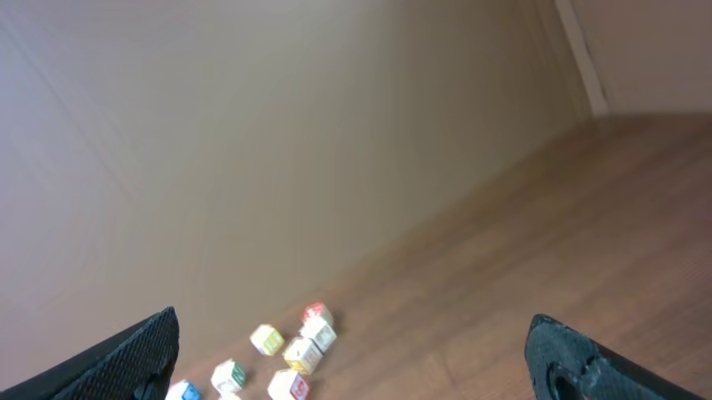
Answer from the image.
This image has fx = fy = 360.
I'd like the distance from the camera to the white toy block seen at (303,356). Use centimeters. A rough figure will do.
45 centimeters
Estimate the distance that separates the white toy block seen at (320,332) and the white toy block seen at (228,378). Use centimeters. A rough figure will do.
15 centimeters
